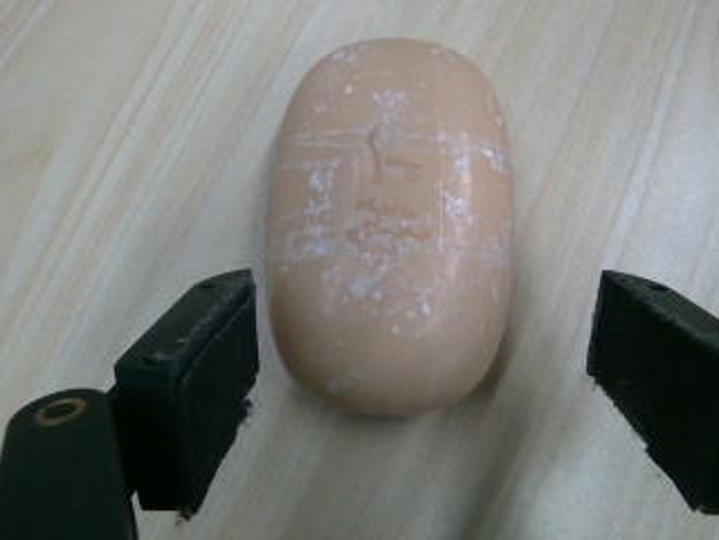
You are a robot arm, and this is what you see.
How much distance separates the camera from point (290, 232)? Answer: 10.9 cm
Point (342, 52) — depth? Answer: 12.2 cm
please estimate depth for point (335, 172) Answer: 10.9 cm
Please compute the straight-line distance between point (490, 412) and point (421, 487). Answer: 2.5 cm
Range to point (490, 412)? Answer: 12.1 cm
Please report the distance between the lens and point (421, 487). Answer: 11.9 cm
Estimate how far point (335, 172) lies from point (342, 469) in the physical scene. Answer: 7.2 cm
In this picture, how far from the camera is point (286, 187)? Answer: 11.3 cm
